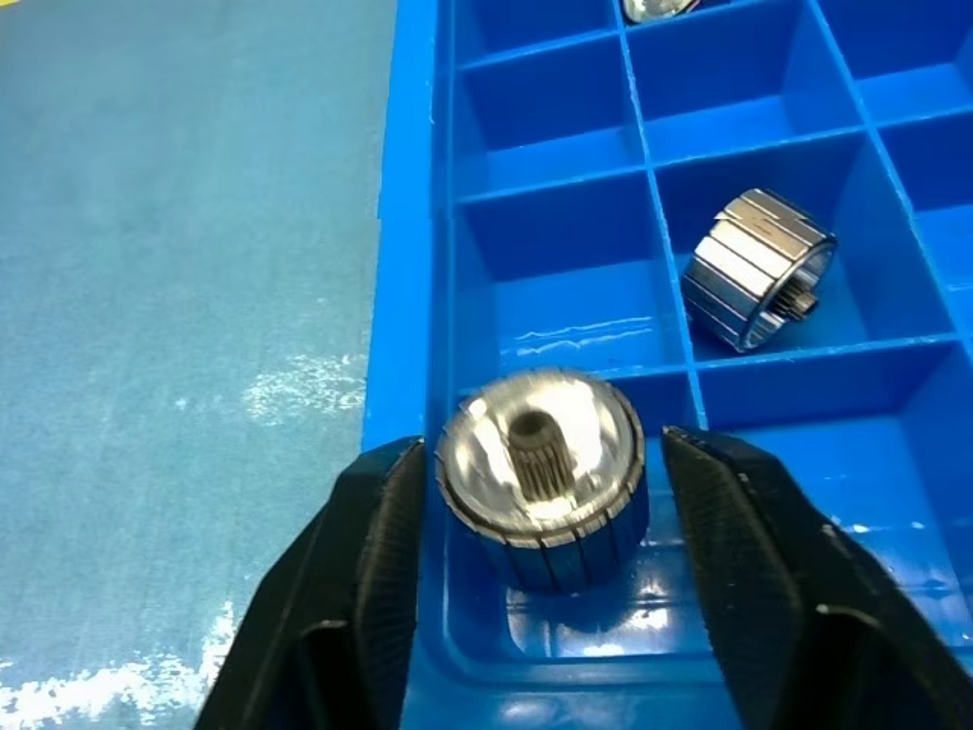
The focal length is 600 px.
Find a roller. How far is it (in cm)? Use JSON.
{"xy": [543, 476], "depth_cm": 10.1}
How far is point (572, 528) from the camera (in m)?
0.097
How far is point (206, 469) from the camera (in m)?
0.199
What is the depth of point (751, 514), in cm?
7.2
